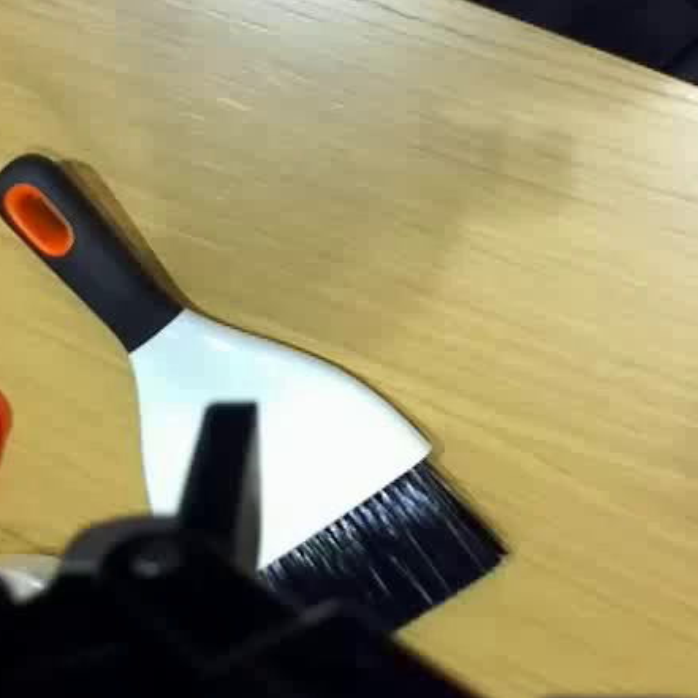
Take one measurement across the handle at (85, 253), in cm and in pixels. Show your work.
Physical span ≈ 10.2 cm
Edges: (8, 165), (155, 333)
Span in the image = √((155 − 8)² + (333 − 165)²) = 223 px
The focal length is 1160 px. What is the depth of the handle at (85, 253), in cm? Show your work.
Depth = focal length × physical span ÷ span in the image = 1160 × 10.2 ÷ 223 = 53.1 cm
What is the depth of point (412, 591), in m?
0.568
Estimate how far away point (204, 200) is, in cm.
54.8
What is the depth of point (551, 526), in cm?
55.4
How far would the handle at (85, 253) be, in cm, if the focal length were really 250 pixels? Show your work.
Depth = focal length × physical span ÷ span in the image = 250 × 10.2 ÷ 223 = 11.4 cm
